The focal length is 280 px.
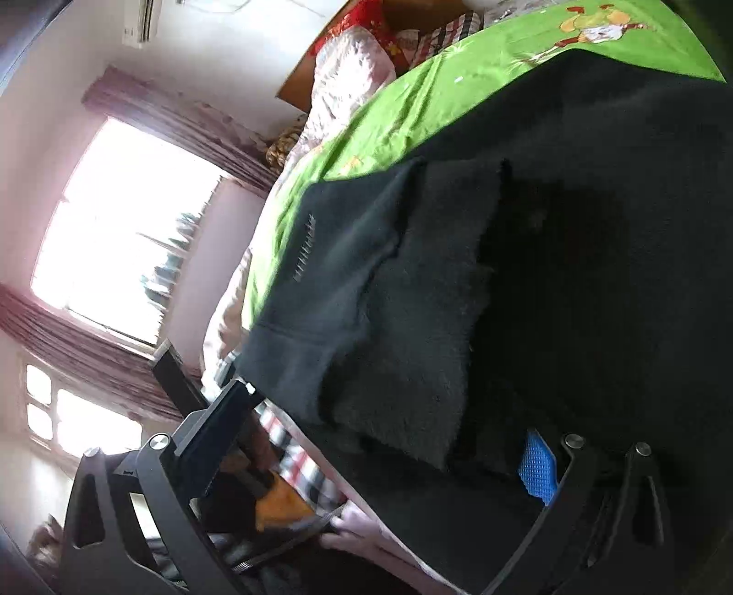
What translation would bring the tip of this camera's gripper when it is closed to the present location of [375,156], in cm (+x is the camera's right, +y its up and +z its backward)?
(0.9, 22.7, -20.3)

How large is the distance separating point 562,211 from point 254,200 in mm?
2588

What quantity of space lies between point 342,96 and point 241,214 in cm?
151.9

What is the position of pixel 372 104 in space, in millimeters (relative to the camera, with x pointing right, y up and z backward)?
(8, 400, -465)

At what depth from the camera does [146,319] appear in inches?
72.81

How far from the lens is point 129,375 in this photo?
1494 millimetres

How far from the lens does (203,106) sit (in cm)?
178.1

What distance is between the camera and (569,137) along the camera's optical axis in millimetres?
110

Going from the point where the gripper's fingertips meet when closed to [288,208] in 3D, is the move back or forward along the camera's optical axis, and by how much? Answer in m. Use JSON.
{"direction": "forward", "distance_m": 0.401}

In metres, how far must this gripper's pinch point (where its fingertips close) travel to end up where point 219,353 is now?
1.014

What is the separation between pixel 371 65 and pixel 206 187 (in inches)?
76.07

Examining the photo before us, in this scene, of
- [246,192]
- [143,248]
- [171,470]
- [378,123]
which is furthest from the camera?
[246,192]

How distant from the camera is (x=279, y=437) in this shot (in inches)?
25.87

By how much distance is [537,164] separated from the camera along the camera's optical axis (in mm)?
126

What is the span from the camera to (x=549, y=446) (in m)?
0.066

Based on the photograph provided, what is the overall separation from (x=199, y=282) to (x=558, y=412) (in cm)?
246.5

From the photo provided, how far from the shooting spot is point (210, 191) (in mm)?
2118

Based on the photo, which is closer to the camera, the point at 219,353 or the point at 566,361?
the point at 566,361

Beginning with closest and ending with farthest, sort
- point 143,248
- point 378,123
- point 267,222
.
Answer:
point 378,123 → point 267,222 → point 143,248

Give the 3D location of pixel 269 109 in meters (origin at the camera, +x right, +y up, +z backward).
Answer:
(-0.866, 1.698, -1.928)

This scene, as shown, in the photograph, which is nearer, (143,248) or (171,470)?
(171,470)

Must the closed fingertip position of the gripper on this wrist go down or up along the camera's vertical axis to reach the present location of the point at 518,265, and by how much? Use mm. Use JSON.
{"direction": "up", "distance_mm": 55}

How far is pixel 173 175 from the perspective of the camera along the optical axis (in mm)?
1907

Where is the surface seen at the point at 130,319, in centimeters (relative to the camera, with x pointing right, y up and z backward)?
(-201.6, -13.5, -176.3)

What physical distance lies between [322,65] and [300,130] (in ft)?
2.818

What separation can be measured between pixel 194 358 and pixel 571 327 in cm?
249.5

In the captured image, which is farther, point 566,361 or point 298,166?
point 298,166
